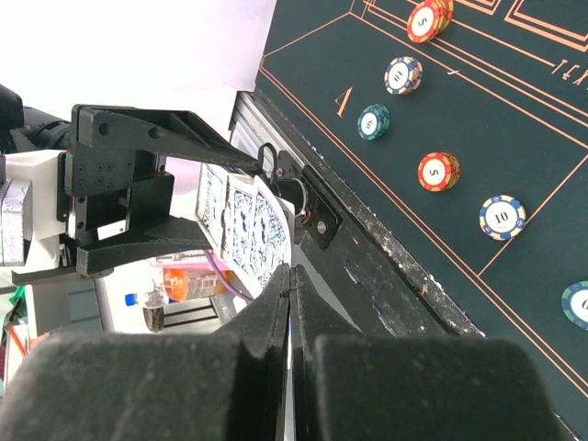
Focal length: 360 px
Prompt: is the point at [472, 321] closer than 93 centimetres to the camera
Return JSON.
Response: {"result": true}

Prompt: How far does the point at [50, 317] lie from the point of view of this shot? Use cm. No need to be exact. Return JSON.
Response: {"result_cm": 88}

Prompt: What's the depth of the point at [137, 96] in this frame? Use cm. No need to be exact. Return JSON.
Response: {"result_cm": 68}

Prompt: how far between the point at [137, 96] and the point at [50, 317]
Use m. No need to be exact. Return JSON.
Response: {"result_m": 0.60}

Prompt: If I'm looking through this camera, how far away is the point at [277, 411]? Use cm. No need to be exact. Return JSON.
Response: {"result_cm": 6}

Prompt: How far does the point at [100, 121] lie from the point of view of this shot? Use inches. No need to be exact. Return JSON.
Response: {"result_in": 9}

